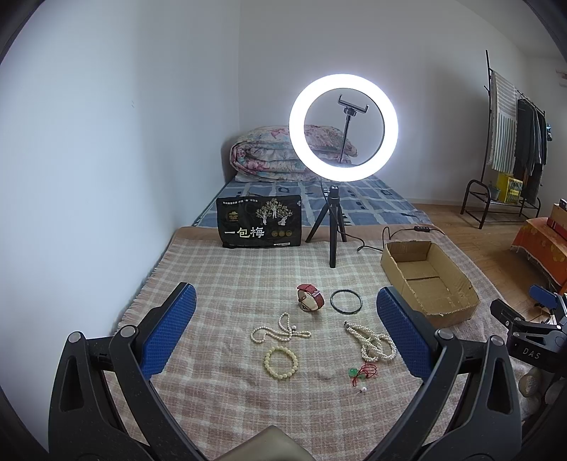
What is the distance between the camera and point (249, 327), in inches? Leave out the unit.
14.9

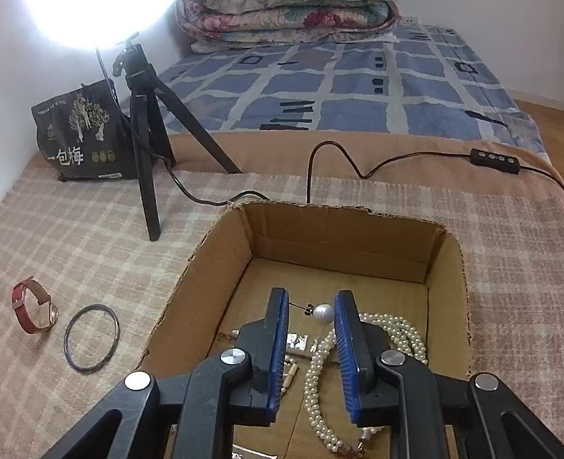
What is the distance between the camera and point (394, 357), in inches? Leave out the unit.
3.1

